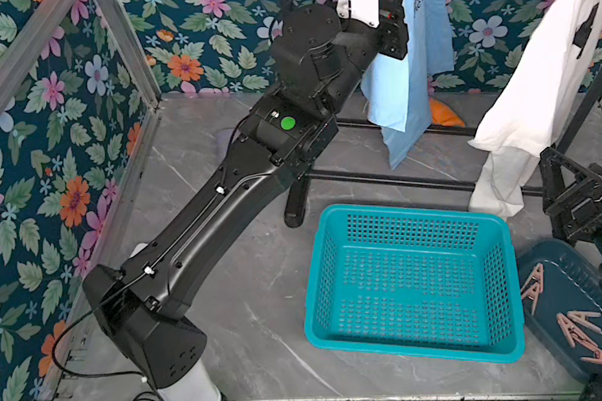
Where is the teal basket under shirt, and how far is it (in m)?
(443, 290), 0.902 m
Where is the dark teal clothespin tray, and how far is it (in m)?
(568, 297), 0.890 m
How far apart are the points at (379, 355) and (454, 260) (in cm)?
23.5
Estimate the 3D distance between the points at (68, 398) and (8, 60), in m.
0.57
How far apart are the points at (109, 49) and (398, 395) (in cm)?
93.9
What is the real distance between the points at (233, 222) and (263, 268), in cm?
50.6
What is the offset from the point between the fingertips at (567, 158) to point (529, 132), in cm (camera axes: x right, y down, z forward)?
0.7, -3.5, 14.4
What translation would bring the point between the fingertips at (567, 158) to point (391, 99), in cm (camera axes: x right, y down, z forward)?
-21.0, -8.0, 7.7
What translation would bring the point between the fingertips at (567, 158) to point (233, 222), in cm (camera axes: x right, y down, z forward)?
-37.9, 5.7, -11.9
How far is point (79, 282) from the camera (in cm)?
95.8
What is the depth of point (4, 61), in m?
0.74
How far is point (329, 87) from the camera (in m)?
0.51
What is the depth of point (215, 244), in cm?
45.6
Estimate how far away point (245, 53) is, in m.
1.16
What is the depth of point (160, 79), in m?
1.23
